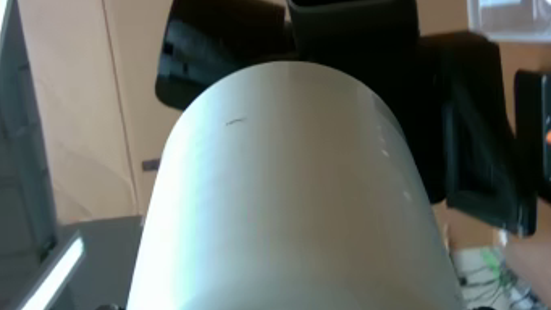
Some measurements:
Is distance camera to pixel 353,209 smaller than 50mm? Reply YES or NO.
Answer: NO
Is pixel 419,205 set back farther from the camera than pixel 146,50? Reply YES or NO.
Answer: NO
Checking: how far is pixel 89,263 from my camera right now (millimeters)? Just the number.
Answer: 4456
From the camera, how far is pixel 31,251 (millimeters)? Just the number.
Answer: 4117
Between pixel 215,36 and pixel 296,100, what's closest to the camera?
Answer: pixel 296,100
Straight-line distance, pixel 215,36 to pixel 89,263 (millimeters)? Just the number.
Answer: 4565
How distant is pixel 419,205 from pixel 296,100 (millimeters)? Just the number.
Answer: 33
